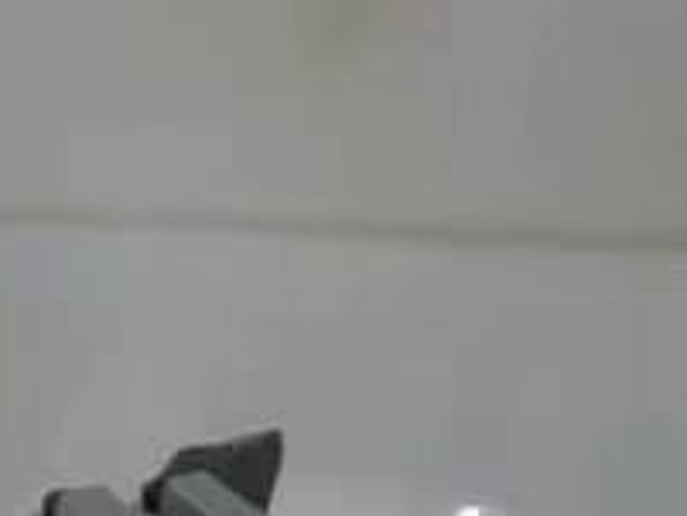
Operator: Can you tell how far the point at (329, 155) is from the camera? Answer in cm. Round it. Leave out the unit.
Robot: 67
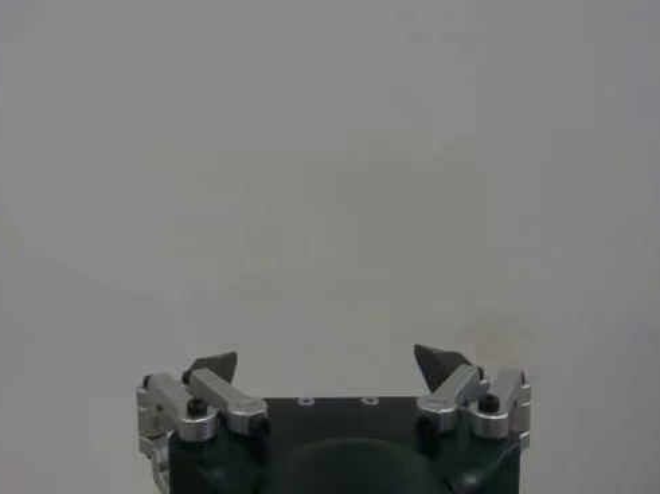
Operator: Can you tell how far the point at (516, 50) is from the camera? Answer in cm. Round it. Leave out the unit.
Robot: 54
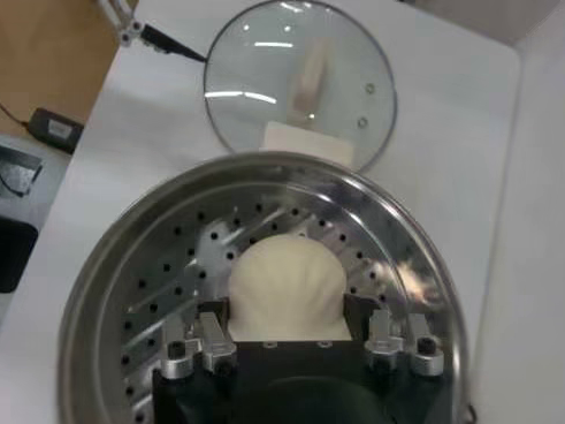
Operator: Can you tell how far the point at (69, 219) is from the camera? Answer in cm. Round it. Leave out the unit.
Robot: 47
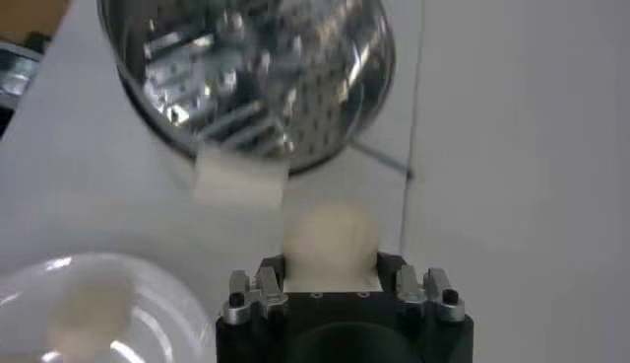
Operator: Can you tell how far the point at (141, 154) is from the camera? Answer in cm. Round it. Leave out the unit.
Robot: 46
